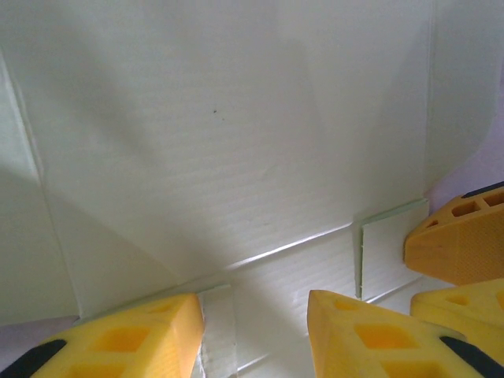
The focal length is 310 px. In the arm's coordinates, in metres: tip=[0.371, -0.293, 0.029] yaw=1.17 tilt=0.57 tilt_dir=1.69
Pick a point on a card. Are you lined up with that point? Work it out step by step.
Card: at (236, 142)
Spot straight below the gripper: (234, 292)
Gap right in the picture ≈ 0.001 m
Gap up in the picture ≈ 0.049 m
Picture right, in the arm's axes = (cos(yaw), sin(yaw)) = (cos(1.17), sin(1.17)) = (0.390, 0.921)
Picture up, in the arm's axes = (-sin(yaw), cos(yaw)) = (-0.921, 0.390)
Move = gap right * picture right + gap up * picture up = 0.001 * (0.390, 0.921) + 0.049 * (-0.921, 0.390) = (-0.045, 0.020) m
New position = tip + move = (0.371, -0.293) + (-0.045, 0.020) = (0.326, -0.273) m
Distance to move = sqrt((-0.045)^2 + 0.020^2) = 0.049 m
Lined up (within 0.02 m)? 0.049 >= 0.02, so no
